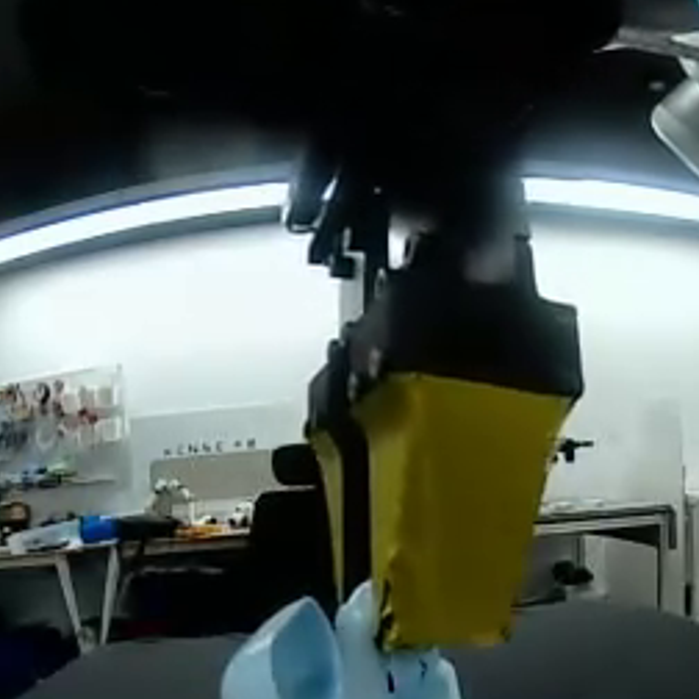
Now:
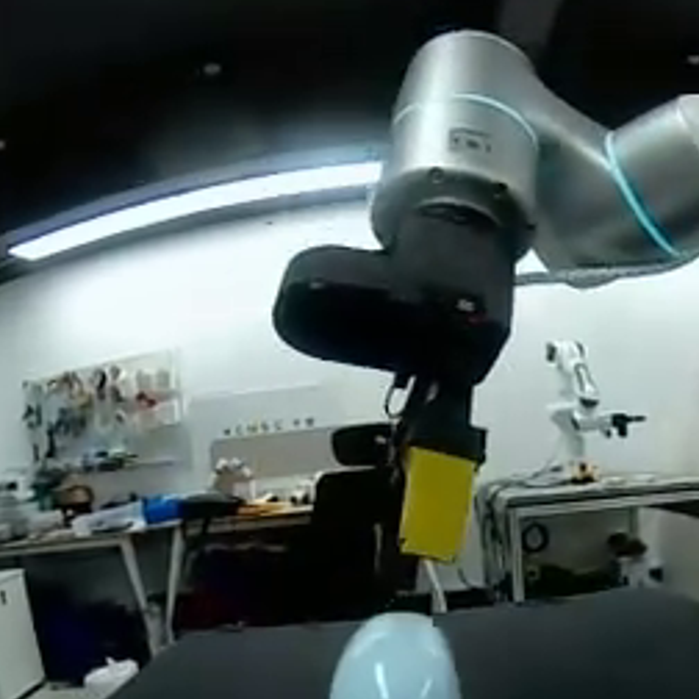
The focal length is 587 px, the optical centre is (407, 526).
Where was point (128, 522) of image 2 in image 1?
[65, 541]
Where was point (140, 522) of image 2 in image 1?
[76, 541]
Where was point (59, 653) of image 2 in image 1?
out of view
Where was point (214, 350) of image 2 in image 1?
[158, 368]
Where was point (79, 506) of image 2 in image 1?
[16, 523]
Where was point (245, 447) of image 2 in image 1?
[185, 468]
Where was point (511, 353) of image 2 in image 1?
hidden
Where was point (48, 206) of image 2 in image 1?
[3, 211]
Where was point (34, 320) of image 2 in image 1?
out of view
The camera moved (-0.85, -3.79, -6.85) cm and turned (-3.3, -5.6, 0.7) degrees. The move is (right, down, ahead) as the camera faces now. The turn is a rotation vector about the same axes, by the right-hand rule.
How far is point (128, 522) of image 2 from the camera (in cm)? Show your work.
Match in image 1: (65, 541)
Lens distortion: too large to triangulate
Depth ≈ 275.1 cm
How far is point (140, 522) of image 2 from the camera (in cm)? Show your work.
Match in image 1: (76, 541)
Lens distortion: too large to triangulate
Depth ≈ 274.1 cm
